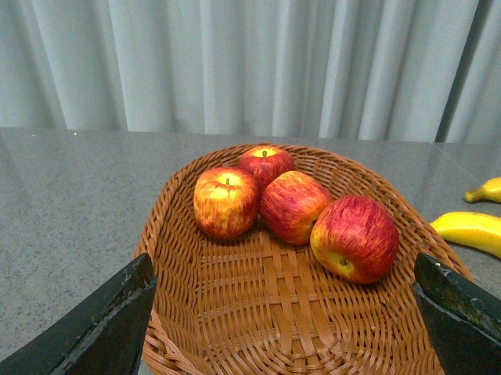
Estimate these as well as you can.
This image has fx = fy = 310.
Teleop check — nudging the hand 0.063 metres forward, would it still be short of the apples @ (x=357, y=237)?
yes

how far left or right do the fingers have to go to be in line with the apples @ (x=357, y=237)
right 0.072 metres

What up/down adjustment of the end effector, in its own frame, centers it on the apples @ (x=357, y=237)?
down 0.078 metres

